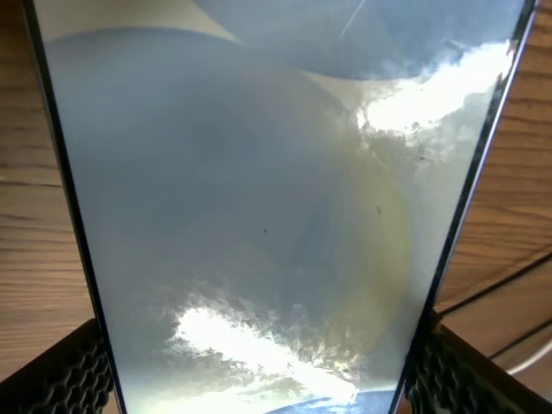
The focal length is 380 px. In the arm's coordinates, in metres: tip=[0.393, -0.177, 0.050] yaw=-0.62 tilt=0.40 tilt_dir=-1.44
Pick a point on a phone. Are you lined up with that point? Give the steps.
Phone: pixel (273, 125)
Where the gripper would land: (240, 339)
Gap right in the picture ≈ 0.007 m
Gap up in the picture ≈ 0.057 m
Picture right, in the arm's axes = (cos(yaw), sin(yaw)) = (cos(-0.62), sin(-0.62)) = (0.814, -0.581)
Picture up, in the arm's axes = (-sin(yaw), cos(yaw)) = (0.581, 0.814)
Move = gap right × picture right + gap up × picture up = 0.007 × (0.814, -0.581) + 0.057 × (0.581, 0.814) = (0.039, 0.042) m
Goal = tip + move = (0.393, -0.177) + (0.039, 0.042) = (0.432, -0.135) m
Length of the move = √(0.039² + 0.042²) = 0.057 m
Lined up (within 0.02 m)? 0.057 ≥ 0.02, so no
